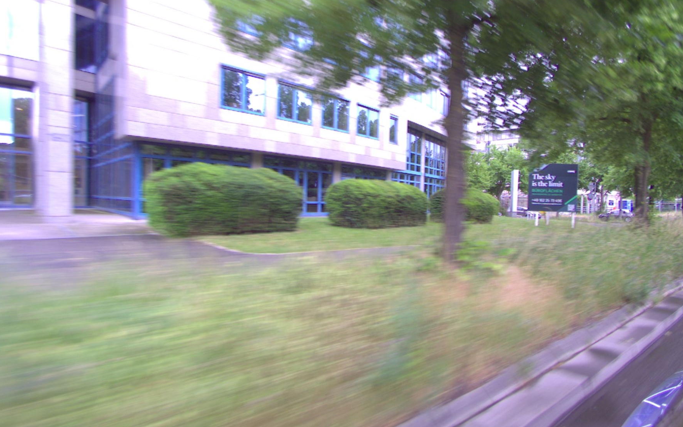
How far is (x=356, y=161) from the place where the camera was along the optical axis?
23.0 m

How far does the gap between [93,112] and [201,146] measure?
438 inches

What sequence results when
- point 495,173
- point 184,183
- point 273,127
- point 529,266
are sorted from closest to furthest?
point 529,266 → point 184,183 → point 273,127 → point 495,173

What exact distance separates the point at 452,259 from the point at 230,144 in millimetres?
14451

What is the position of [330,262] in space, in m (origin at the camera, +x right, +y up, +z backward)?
(-0.15, -0.66, -5.38)

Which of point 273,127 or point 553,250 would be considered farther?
point 273,127

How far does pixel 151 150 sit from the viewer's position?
55.2 ft

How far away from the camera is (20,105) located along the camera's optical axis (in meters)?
25.5

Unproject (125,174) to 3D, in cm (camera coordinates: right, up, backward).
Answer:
(-970, 169, -1738)

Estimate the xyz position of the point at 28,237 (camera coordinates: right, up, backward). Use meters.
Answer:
(-7.70, -0.58, -9.59)

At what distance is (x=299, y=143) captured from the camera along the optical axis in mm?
19837

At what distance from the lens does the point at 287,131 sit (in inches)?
762

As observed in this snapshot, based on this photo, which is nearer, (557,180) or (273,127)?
(273,127)

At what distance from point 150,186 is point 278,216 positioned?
12.7ft

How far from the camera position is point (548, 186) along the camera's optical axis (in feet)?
79.6

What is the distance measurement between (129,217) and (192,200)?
731 cm

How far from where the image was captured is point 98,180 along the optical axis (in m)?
22.8

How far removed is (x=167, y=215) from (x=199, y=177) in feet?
4.41

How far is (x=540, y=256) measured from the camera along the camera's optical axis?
6.22m

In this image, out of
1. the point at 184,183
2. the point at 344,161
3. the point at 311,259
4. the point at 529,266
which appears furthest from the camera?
the point at 344,161

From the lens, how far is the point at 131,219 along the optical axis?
1539cm

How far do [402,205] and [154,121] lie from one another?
10.7 metres

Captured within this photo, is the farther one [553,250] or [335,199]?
[335,199]
